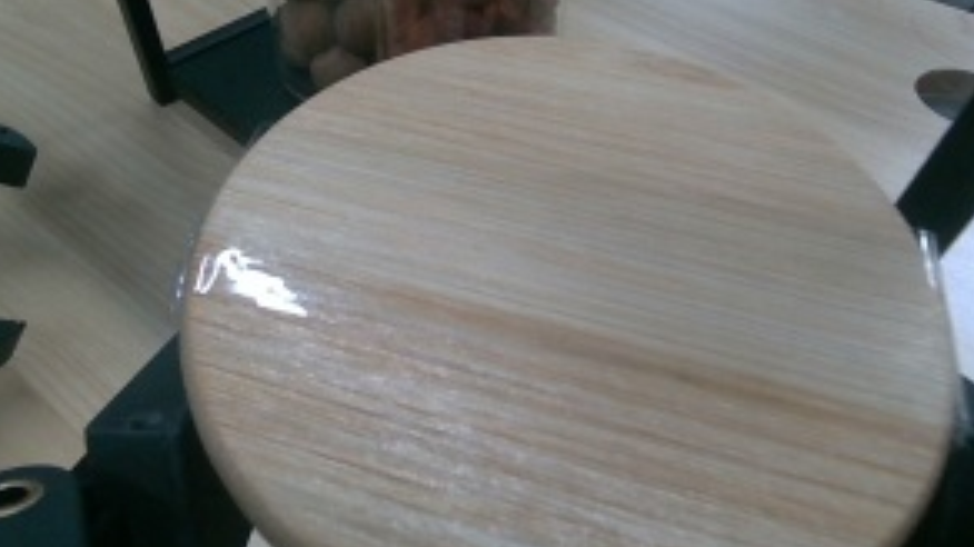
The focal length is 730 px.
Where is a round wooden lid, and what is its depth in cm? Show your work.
Position in the image: (565, 341)
Edge pixels: (195, 262), (946, 450)
Span in the image = √((946 - 195)² + (450 - 262)²) = 774 px
Real span ≈ 7.0 cm
Distance = focal length · real span / span in the image = 730 · 7.0 / 774 = 6.6 cm
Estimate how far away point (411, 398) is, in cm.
6.3
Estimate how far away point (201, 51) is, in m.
0.316
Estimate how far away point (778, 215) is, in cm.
7.6
